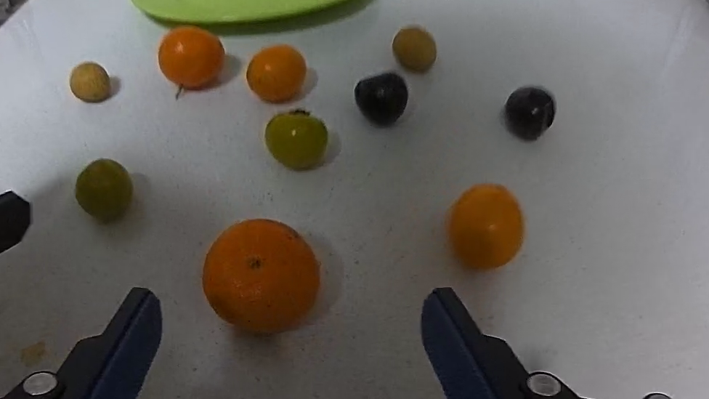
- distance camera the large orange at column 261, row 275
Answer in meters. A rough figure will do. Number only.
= 0.14
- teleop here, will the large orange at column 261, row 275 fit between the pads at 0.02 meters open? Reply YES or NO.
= NO
